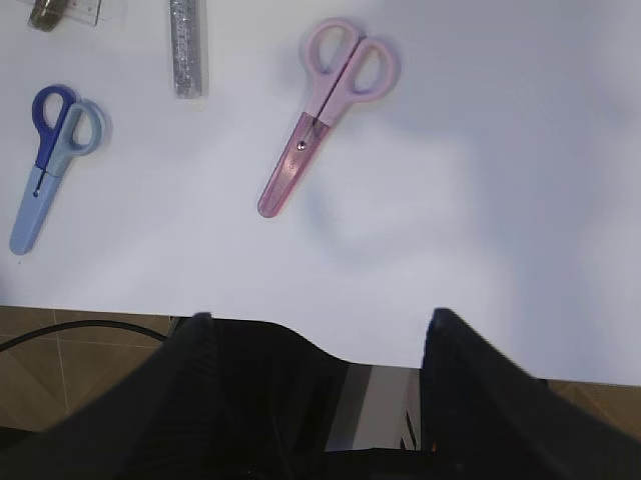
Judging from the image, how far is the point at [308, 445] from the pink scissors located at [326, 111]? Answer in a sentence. The pink scissors located at [326, 111] lies at a distance from the point at [308, 445] of about 48.8 cm.
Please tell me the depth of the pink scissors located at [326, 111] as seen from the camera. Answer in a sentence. The estimated depth of the pink scissors located at [326, 111] from the camera is 28.2 cm.
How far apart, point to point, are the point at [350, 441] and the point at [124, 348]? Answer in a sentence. From the point at [350, 441] to the point at [124, 348] it is 88.5 cm.
